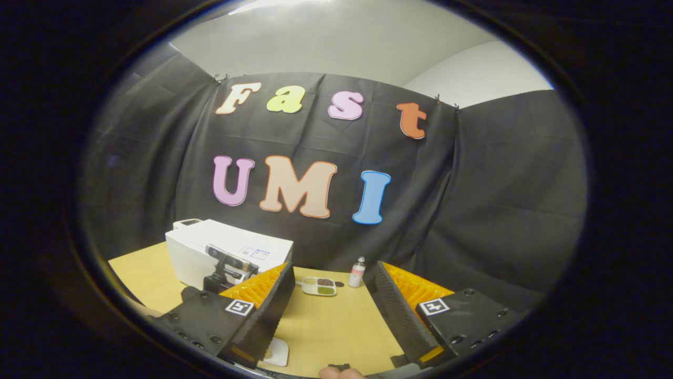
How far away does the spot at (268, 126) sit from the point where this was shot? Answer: ~31.3 inches.
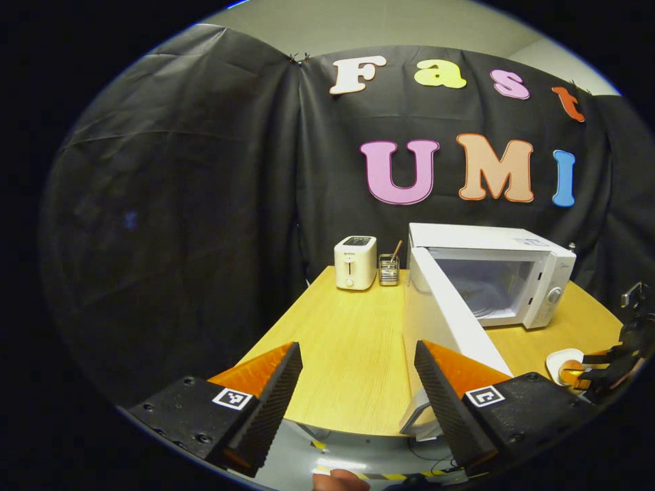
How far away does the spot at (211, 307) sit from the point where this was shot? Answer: ~21.7 inches.
